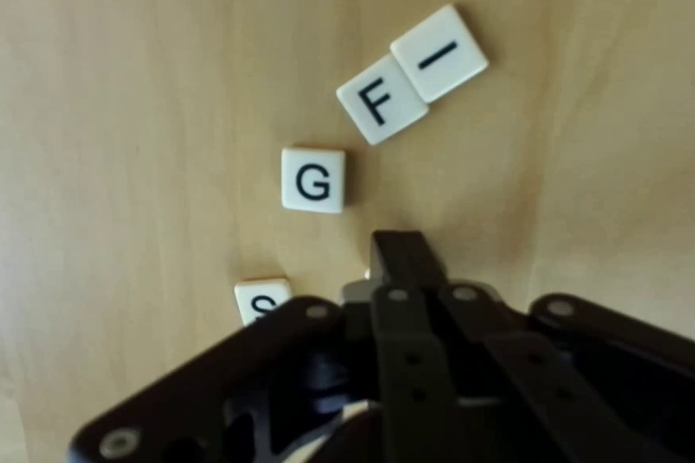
What's the actual width across the tile at (436, 51) (cm)? Round it.
2
What's the depth to the tile at (436, 51) (cm)? Round it.
15
